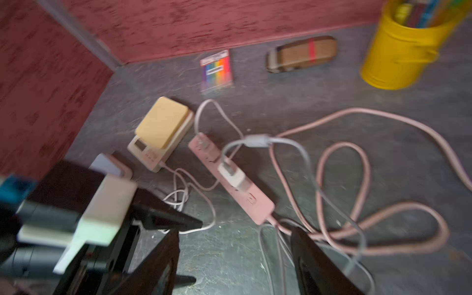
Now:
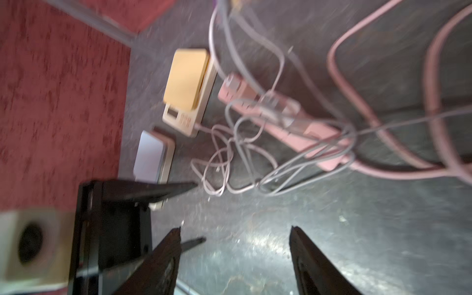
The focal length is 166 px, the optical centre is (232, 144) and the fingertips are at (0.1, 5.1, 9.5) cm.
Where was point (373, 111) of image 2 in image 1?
[289, 188]
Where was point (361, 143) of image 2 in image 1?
[280, 208]
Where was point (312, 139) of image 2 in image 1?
[250, 199]
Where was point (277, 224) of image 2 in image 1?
[212, 267]
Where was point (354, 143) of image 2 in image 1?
[276, 208]
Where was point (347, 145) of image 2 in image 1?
[272, 207]
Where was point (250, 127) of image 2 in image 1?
[207, 178]
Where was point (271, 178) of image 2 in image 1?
[215, 225]
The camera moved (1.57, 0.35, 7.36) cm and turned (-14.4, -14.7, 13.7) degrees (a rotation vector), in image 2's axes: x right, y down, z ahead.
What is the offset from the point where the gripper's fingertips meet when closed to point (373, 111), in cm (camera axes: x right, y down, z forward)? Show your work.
Match in image 1: (289, 188)
Lens distortion: small
Corrected for the turn = (289, 188) rotated by (14.4, 14.7, -13.7) degrees = (345, 127)
Parallax in x = 345 - 373 = -28 px
Pixels from centre = 345 - 232 = 113 px
Depth = (focal length · move right - pixels from centre · move ahead) / parallax = (166 · 1.57 - 113 · 7.36) / (-28) = (260.62 - 831.68) / (-28) = -571.06 / (-28) = 20.4 cm
Right of the camera ≈ 17.3 cm
Down from the camera ≈ -3.8 cm
Offset = (right, down, depth) - fingertips = (17.3, -3.8, 20.4) - (0.1, 5.1, 9.5) = (17.2, -8.9, 10.9) cm
Between the fingers? no
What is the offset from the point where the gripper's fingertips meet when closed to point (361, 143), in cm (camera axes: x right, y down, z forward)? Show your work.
Match in image 1: (280, 208)
Lens distortion: small
Corrected for the turn = (280, 208) rotated by (14.4, 14.7, -13.7) degrees = (337, 149)
Parallax in x = 337 - 361 = -24 px
Pixels from centre = 337 - 232 = 105 px
Depth = (focal length · move right - pixels from centre · move ahead) / parallax = (166 · 1.57 - 105 · 7.36) / (-24) = (260.62 - 772.8) / (-24) = -512.18 / (-24) = 21.3 cm
Right of the camera = (x - centre x) · depth / focal length = (361 - 232) · 21.3 / 166 = 16.6 cm
Down from the camera = (y - centre y) · depth / focal length = (143 - 144) · 21.3 / 166 = -0.1 cm
Offset = (right, down, depth) - fingertips = (16.6, -0.1, 21.3) - (0.1, 5.1, 9.5) = (16.5, -5.2, 11.8) cm
Between the fingers? no
